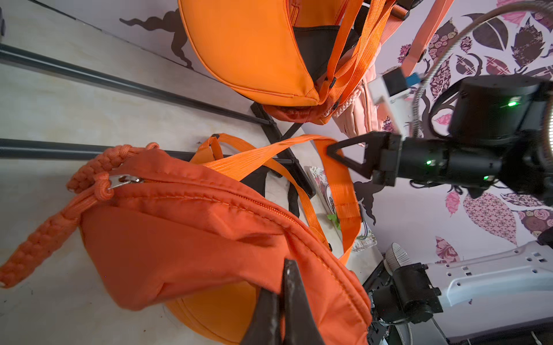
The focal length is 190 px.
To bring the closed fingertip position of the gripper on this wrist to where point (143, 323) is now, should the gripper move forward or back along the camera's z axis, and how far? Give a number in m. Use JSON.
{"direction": "forward", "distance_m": 0.113}

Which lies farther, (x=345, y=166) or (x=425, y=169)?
(x=345, y=166)

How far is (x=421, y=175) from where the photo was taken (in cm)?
25.5

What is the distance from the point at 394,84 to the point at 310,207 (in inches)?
13.21

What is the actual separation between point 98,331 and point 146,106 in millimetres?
338

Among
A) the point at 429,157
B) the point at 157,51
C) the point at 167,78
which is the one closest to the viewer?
the point at 429,157

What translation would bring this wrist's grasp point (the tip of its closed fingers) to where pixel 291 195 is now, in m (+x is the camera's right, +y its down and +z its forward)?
(0.033, 0.024, 0.426)

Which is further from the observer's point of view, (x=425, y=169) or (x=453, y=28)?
(x=453, y=28)

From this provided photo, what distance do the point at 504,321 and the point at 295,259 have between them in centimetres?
84.4

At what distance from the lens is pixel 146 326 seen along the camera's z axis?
208 mm

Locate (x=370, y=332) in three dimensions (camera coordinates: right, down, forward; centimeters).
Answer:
(18.6, 31.6, 39.0)

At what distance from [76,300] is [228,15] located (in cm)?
34.2

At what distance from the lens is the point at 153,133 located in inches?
14.09

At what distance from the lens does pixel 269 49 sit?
0.294 metres

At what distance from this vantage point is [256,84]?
0.304 m

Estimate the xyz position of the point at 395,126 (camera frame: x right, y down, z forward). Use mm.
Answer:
(165, -53, 275)

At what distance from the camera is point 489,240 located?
592mm

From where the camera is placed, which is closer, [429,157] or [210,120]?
[429,157]

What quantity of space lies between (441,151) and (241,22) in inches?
12.01

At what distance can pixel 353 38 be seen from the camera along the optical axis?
0.331 metres

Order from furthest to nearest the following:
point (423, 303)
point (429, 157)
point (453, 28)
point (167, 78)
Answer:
point (453, 28)
point (167, 78)
point (423, 303)
point (429, 157)

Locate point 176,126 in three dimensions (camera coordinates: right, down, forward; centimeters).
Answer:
(-21.4, -7.6, 40.4)

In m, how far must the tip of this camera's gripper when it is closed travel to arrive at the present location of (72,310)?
0.229

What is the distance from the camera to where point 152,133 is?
0.356 metres

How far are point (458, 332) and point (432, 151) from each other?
0.713 meters

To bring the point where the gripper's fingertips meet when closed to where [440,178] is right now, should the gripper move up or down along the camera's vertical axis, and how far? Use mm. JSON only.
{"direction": "up", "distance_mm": 35}

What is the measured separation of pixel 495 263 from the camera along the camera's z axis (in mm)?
357
